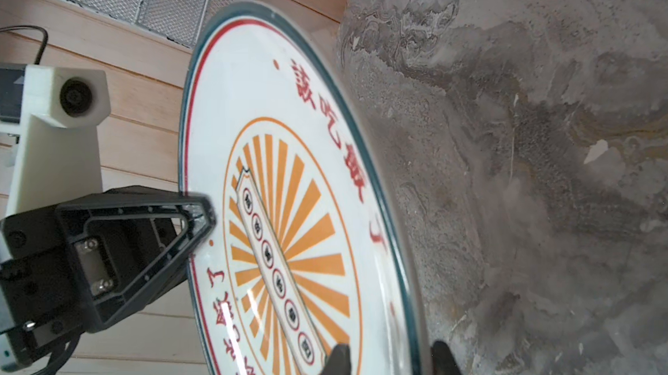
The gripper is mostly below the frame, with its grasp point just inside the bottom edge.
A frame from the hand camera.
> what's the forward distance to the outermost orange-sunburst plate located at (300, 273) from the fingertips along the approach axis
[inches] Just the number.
2.0
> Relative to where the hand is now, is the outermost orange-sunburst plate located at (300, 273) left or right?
left
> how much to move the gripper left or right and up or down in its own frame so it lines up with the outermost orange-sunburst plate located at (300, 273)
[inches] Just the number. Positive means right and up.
[-1.2, -0.8]
